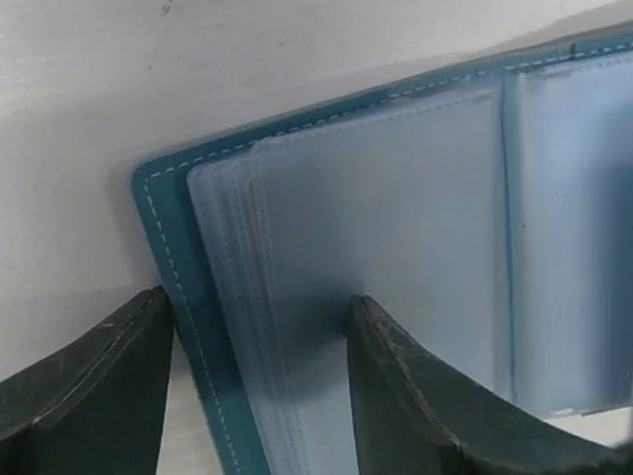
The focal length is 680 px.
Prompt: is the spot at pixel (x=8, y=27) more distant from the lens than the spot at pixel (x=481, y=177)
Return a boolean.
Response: False

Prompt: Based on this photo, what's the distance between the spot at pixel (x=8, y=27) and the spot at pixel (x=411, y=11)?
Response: 8.0 cm.

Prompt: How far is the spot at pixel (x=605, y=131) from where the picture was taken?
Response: 15.0 cm.

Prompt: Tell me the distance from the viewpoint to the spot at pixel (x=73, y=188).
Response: 13.4 cm.

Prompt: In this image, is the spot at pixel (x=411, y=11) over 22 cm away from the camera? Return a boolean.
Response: False

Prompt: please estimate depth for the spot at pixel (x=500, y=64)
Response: 14.9 cm.

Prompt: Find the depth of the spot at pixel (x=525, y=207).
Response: 15.5 cm.

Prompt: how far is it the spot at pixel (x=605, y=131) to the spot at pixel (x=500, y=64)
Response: 2.7 cm.

